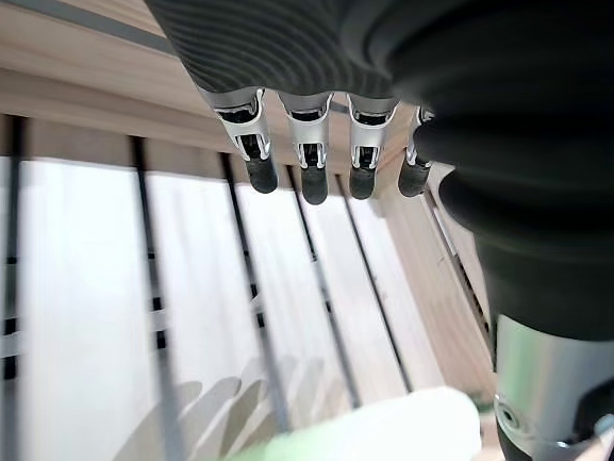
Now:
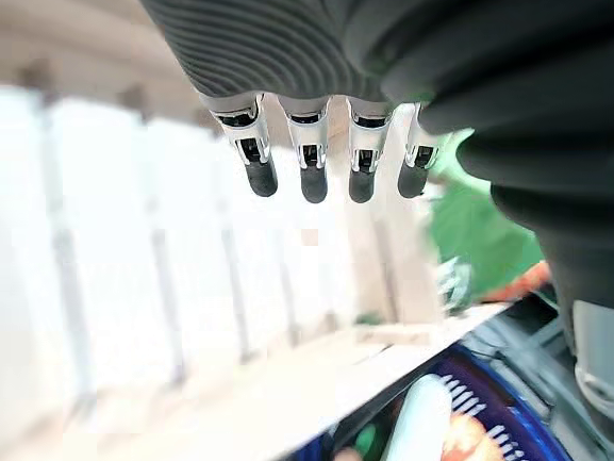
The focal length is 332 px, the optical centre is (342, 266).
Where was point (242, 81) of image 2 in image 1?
on the gripper
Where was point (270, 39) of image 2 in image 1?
on the gripper
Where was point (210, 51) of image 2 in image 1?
on the gripper
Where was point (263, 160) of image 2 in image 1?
on the gripper
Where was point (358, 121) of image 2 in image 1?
on the gripper
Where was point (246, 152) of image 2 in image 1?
on the gripper
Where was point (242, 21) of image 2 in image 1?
on the gripper
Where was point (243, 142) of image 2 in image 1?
on the gripper
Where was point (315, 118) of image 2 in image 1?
on the gripper
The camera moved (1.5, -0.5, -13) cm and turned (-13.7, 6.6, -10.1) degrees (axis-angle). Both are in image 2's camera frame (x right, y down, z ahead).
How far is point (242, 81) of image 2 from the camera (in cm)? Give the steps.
In image 1: it moves with the camera, so can't triangulate
Depth ≈ 8.4 cm
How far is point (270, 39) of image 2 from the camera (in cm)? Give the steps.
In image 1: it moves with the camera, so can't triangulate
Depth ≈ 6.7 cm
